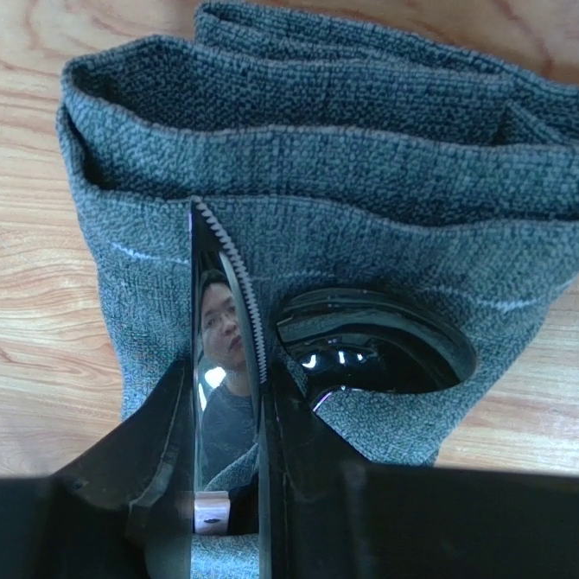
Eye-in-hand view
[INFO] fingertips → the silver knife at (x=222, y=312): 3.8 cm
